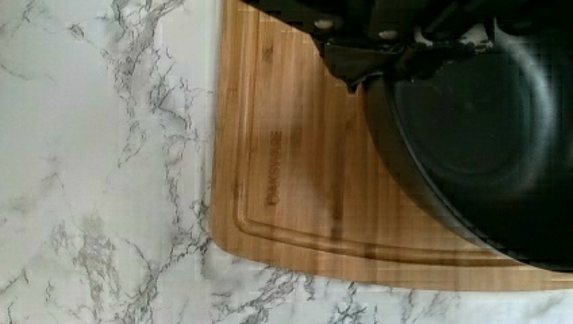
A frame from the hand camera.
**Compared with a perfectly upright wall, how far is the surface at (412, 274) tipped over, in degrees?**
89 degrees

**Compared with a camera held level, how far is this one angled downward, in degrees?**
82 degrees

